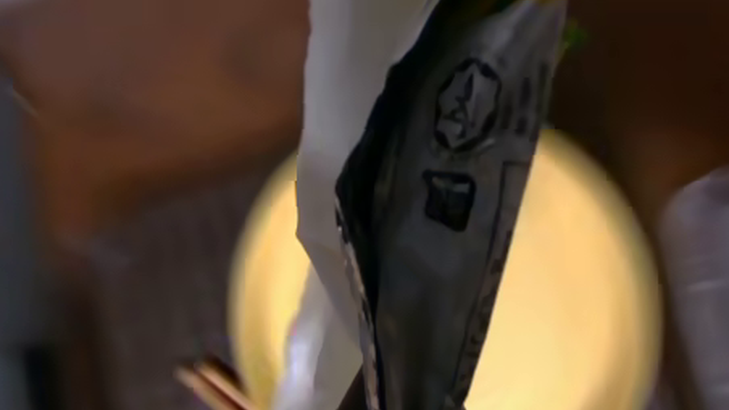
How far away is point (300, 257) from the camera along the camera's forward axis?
0.270 meters

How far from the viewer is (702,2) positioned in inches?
9.39

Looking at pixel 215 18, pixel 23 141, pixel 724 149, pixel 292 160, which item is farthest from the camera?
pixel 23 141

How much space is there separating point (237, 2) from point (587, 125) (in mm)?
203

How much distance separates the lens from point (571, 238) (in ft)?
0.782

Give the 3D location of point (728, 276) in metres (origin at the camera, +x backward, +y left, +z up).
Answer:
(-0.222, -0.162, -0.032)

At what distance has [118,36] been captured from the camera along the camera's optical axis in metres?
0.322

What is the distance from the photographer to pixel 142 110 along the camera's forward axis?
1.031 ft

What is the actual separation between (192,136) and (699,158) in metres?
0.262

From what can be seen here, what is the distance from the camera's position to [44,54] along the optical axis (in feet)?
1.102

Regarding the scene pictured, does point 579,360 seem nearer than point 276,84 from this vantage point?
Yes

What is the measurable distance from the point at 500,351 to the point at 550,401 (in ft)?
0.105

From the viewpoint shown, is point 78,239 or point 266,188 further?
point 78,239

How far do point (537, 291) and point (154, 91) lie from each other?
24.2 centimetres

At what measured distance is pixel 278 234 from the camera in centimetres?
26.7

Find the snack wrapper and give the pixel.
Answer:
[449,165]

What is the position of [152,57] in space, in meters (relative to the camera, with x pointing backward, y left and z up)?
(-0.315, 0.124, 0.087)

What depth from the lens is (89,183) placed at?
32.0 centimetres
